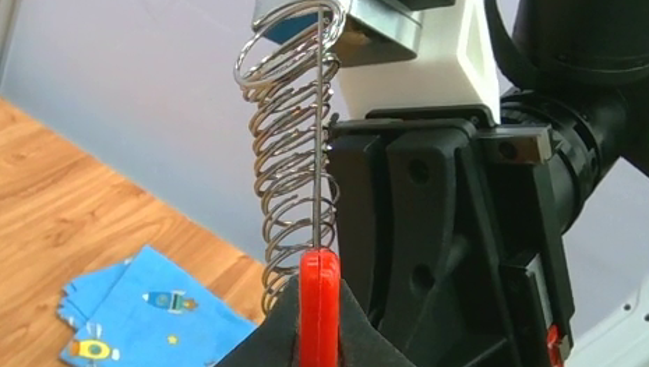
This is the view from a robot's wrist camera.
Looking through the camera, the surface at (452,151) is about 7in away.
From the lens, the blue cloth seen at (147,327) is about 23in away.
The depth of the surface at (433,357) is 8in.
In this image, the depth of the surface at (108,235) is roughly 28in.
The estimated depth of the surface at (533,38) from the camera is 9in.
